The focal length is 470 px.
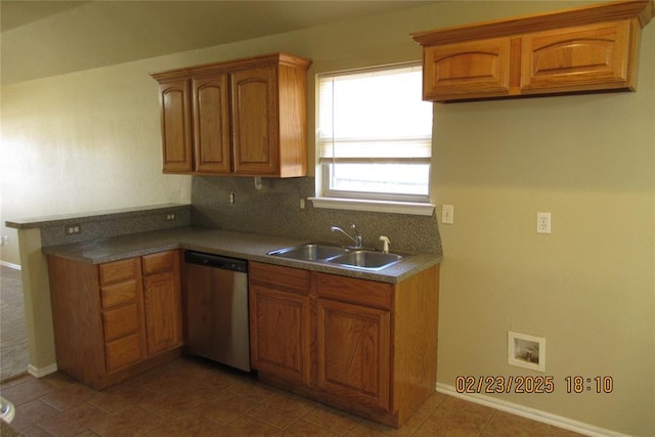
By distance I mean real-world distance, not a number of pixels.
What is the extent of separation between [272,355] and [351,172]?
135cm

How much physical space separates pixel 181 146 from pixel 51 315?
4.95 feet

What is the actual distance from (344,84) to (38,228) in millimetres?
2272

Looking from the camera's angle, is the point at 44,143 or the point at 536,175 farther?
the point at 44,143

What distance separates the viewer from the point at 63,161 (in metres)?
5.26

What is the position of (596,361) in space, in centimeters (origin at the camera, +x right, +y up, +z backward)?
(142, -76, -251)

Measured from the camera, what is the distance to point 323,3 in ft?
9.69

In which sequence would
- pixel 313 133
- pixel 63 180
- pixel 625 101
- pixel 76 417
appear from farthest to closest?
pixel 63 180 → pixel 313 133 → pixel 76 417 → pixel 625 101

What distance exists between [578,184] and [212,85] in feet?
8.14

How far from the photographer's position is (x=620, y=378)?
2453 millimetres

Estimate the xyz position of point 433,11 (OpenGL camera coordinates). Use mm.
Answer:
(622, 1214, -2775)

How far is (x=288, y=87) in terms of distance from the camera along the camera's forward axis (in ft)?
10.5

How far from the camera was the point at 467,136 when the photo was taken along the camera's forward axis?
2.75 meters

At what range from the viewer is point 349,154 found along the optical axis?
3.29 meters

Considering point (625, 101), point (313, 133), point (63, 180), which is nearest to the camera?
point (625, 101)

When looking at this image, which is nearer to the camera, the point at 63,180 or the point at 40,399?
the point at 40,399

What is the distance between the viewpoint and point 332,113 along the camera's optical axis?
334cm

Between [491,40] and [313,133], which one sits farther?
[313,133]

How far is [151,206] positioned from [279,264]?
70.6 inches

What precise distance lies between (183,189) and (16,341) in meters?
1.77

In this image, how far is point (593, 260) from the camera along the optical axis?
2457 mm

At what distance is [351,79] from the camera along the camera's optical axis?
3213 mm

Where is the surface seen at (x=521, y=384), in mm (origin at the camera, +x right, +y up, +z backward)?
(1127, -964, -2746)
